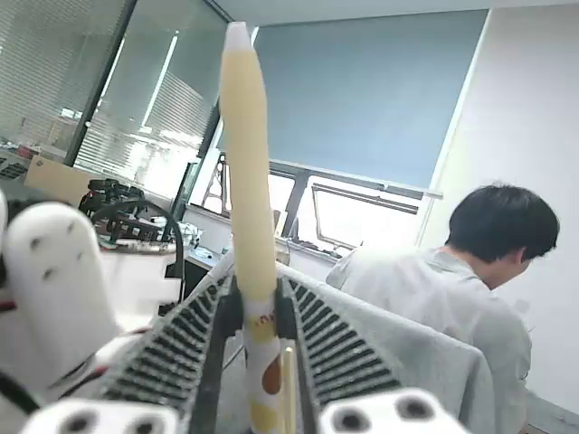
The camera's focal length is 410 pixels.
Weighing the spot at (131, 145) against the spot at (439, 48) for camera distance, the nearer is the spot at (439, 48).
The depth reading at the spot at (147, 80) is 2.91 m.
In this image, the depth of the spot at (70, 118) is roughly 2.52 m.
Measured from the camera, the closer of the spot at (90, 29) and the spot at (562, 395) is the spot at (562, 395).
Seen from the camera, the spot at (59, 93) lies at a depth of 2.47 m.
